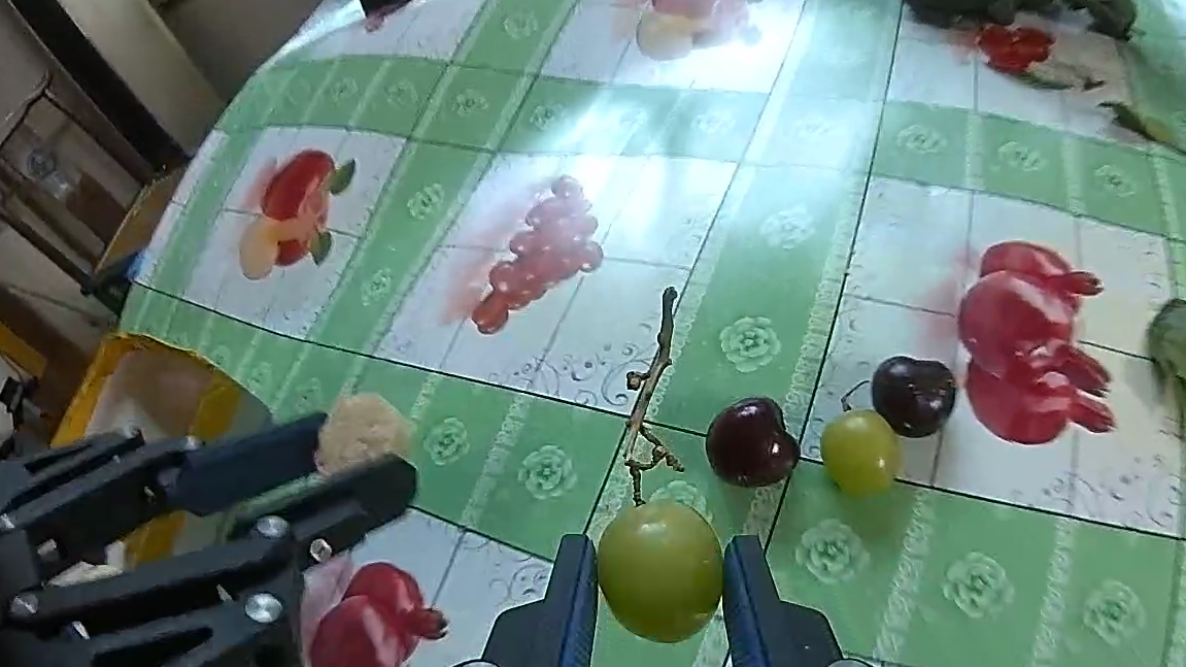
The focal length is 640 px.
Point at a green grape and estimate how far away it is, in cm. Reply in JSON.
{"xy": [655, 554], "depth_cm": 11.0}
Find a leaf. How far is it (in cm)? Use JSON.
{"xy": [1171, 326], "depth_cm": 18.4}
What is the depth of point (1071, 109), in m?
0.248
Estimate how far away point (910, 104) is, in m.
0.273
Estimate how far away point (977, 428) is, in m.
0.194
